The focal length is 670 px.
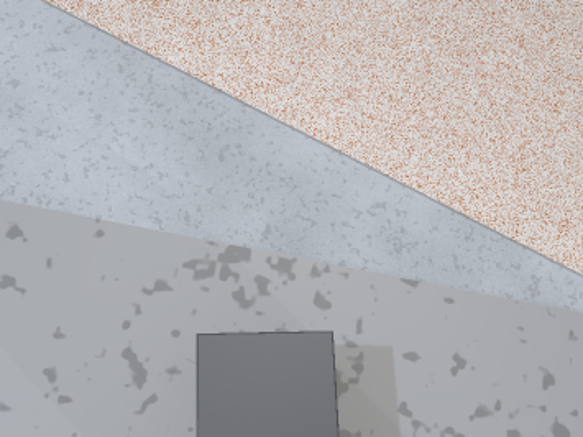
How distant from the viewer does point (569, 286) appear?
205 millimetres

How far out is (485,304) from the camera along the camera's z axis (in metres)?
0.199

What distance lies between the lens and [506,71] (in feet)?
4.160

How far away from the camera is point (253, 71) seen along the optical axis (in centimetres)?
120.8

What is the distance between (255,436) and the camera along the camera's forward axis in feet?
0.521

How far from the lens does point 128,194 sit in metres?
0.201

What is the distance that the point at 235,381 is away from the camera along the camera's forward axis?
163 mm

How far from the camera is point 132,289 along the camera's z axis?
0.189 metres

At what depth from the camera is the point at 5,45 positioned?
0.702 feet
